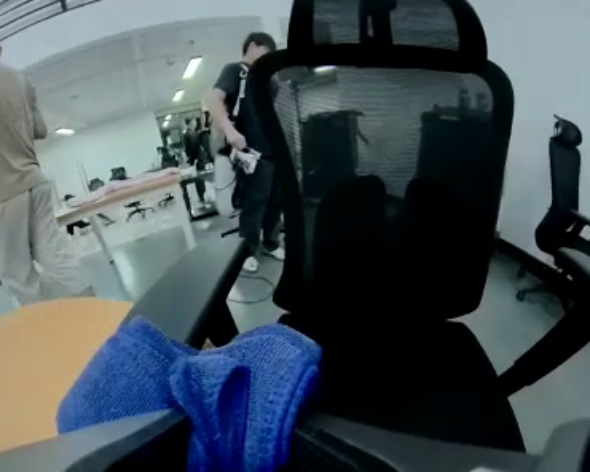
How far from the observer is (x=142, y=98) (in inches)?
177.36

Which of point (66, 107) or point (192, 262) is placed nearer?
point (192, 262)

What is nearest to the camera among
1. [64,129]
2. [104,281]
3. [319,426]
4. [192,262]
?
[319,426]

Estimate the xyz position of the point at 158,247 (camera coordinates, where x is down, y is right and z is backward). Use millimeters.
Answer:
(79, -1440, -2307)

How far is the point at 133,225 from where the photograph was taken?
3.305 m

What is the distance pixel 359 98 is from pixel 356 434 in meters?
0.503

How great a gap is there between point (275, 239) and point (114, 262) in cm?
174.9

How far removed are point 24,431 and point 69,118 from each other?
6529 millimetres

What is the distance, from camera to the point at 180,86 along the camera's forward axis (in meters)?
4.649

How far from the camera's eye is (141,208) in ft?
14.457

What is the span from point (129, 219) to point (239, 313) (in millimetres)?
3698

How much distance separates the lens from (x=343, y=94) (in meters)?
0.443

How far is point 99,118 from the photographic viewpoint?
182.07 inches

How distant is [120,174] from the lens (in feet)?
12.819

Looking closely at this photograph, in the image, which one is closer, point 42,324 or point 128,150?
point 42,324

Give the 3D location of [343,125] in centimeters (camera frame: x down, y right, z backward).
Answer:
(-20.3, 9.4, -45.4)

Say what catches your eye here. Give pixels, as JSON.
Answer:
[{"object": "bunched blue cloth", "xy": [232, 436]}]

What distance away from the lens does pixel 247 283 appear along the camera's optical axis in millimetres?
1631
